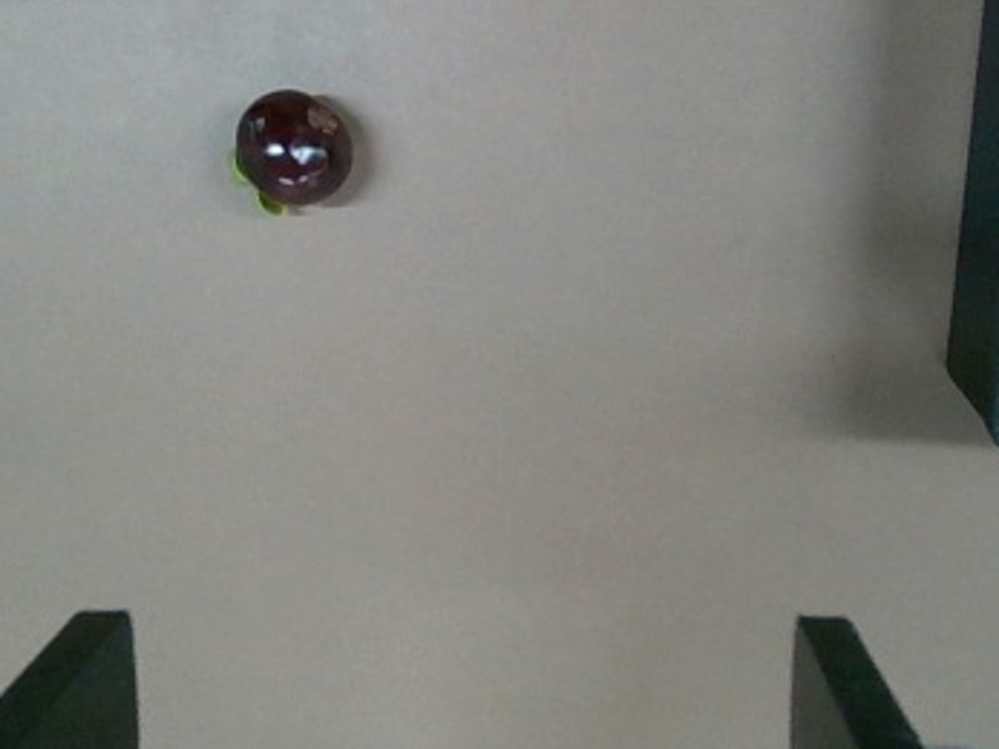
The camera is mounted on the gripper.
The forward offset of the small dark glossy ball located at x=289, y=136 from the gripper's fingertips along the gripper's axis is 0.41 meters.
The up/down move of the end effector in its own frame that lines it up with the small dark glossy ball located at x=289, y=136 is 0.08 meters up.
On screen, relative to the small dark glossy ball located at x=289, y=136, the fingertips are lower.
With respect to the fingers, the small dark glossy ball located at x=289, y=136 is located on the left.
